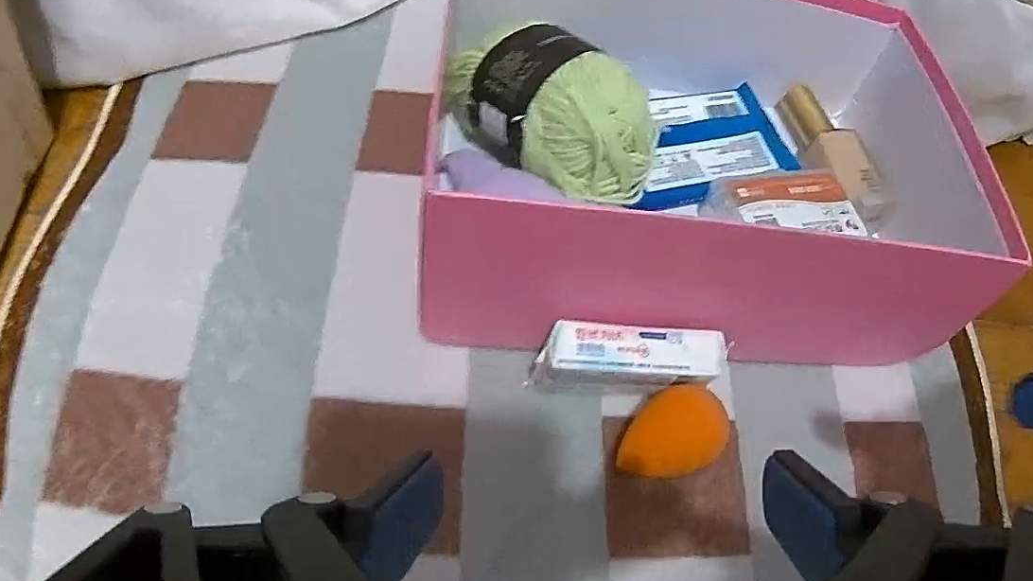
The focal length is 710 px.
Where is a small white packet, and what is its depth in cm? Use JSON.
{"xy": [637, 354], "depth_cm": 30.1}
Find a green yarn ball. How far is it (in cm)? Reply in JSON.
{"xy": [578, 114], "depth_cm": 32.6}
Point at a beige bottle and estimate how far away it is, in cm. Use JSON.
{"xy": [832, 149], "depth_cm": 41.7}
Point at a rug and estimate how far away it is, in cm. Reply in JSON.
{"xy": [211, 320], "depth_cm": 30.5}
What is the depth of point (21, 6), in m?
0.294
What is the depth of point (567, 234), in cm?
25.8
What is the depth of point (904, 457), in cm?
35.2
